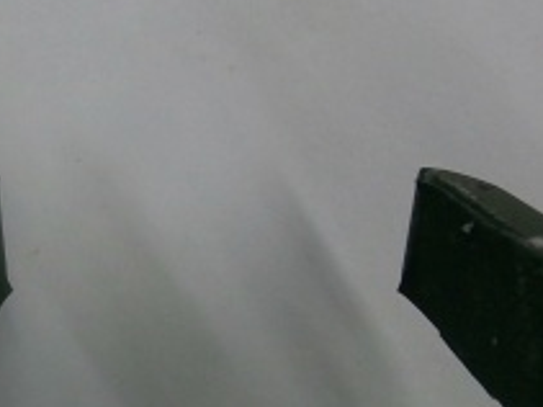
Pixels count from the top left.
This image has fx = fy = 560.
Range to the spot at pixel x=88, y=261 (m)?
It's roughly 0.116 m from the lens.
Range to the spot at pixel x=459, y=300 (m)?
It's roughly 0.090 m from the lens.
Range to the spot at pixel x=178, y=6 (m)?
It's roughly 0.138 m from the lens.
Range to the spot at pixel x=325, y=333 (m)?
It's roughly 0.125 m from the lens.
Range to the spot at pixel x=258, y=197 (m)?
It's roughly 0.130 m from the lens.
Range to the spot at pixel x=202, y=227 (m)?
It's roughly 0.124 m from the lens.
